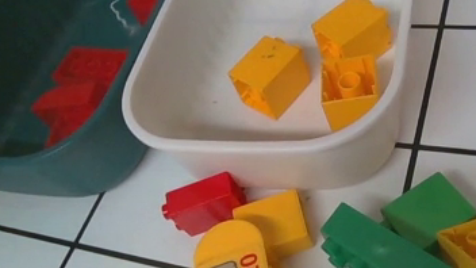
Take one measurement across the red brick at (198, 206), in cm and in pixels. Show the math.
True span ≈ 4.4 cm
Opposite edges: (167, 219), (242, 190)
Apparent span = sqrt((242 - 167)^2 + (219 - 190)^2) = 80 px
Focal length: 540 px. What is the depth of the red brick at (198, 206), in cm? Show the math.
Distance = focal length * true span / apparent span = 540 * 4.4 / 80 = 29.7 cm
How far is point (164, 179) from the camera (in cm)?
35.2
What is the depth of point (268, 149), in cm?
26.2
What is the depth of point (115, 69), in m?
0.39
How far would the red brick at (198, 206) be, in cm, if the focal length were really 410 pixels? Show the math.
Distance = focal length * true span / apparent span = 410 * 4.4 / 80 = 22.6 cm
